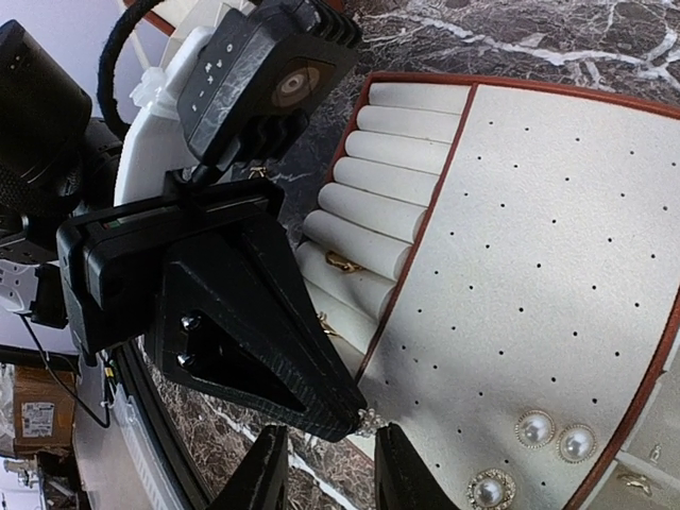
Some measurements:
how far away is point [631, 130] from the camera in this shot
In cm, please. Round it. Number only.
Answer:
8
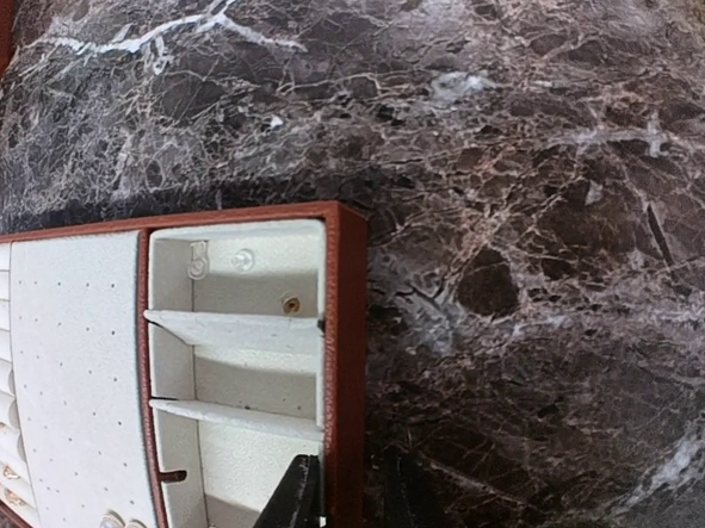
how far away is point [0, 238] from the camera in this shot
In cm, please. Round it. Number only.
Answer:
14
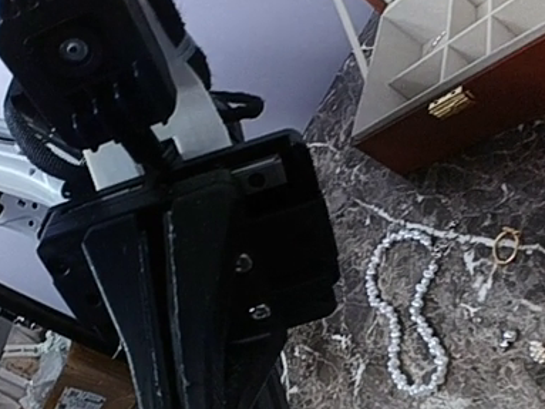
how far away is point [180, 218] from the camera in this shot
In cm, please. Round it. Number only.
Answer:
14
